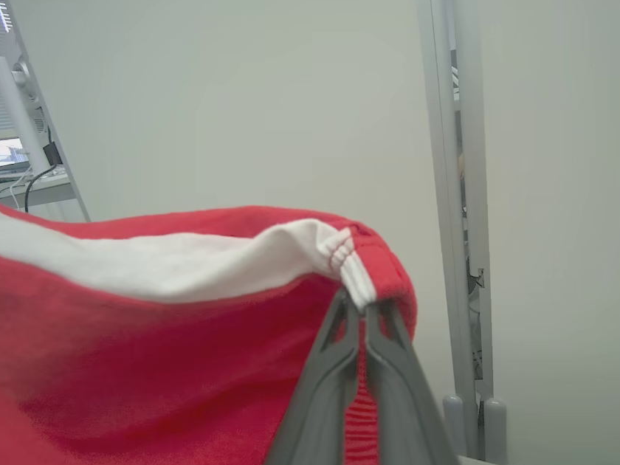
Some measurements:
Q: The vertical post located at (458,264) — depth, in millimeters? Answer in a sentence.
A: The vertical post located at (458,264) sits 559 millimeters from the camera.
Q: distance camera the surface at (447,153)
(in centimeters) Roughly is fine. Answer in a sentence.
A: Along the camera's viewing axis, the surface at (447,153) is 54 centimeters out.
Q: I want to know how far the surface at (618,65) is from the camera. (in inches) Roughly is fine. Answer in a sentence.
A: From the lens, the surface at (618,65) is about 15 inches away.
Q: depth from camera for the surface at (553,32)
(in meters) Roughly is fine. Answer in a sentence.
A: Relative to the camera, the surface at (553,32) sits at a depth of 0.42 meters.
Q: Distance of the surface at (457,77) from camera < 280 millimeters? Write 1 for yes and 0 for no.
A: 0
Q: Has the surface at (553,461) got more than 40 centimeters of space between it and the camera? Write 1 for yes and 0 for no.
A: 1
